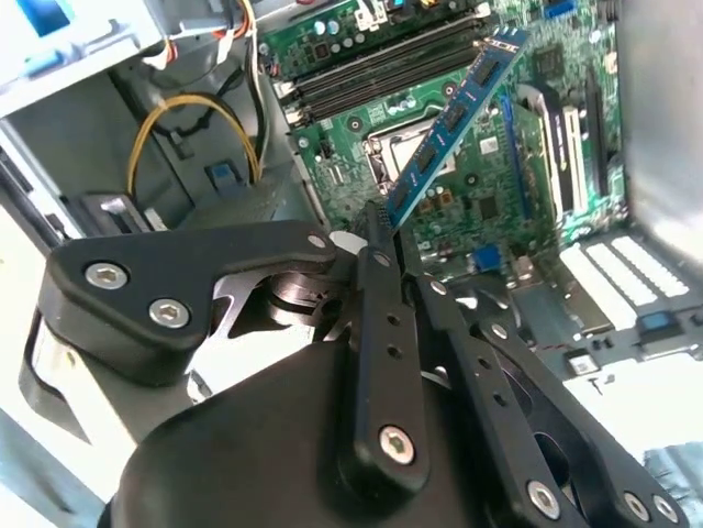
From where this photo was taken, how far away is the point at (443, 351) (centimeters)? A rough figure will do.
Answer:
10 centimeters.
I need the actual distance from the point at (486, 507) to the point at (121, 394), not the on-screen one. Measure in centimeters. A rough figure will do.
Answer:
6 centimeters.
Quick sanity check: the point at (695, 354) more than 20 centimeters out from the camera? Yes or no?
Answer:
Yes.
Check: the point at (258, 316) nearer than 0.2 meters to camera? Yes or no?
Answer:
Yes.
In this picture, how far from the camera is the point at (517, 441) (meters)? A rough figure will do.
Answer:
0.08 meters.
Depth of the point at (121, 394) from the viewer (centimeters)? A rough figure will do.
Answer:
7 centimeters.
